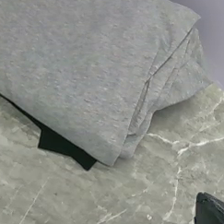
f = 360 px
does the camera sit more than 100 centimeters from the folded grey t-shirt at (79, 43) Nope.
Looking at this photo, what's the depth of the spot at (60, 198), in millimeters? 434 millimeters.
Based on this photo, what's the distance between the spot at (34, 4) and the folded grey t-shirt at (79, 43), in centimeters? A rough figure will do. 8 centimeters.
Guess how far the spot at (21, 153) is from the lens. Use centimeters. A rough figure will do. 44 centimeters.
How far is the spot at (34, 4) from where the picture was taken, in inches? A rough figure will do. 19 inches.
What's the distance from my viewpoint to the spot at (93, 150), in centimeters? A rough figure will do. 44 centimeters.
